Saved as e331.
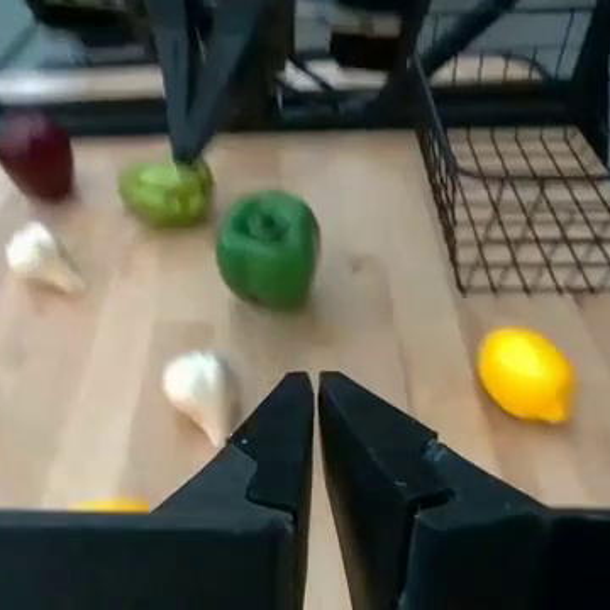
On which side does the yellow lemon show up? right
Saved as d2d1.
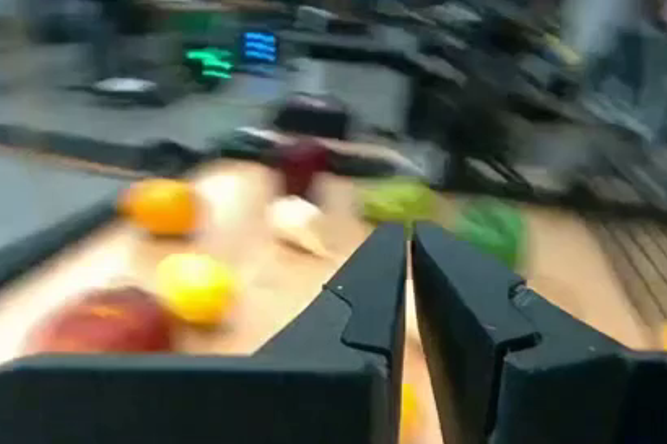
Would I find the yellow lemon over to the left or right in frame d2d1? left
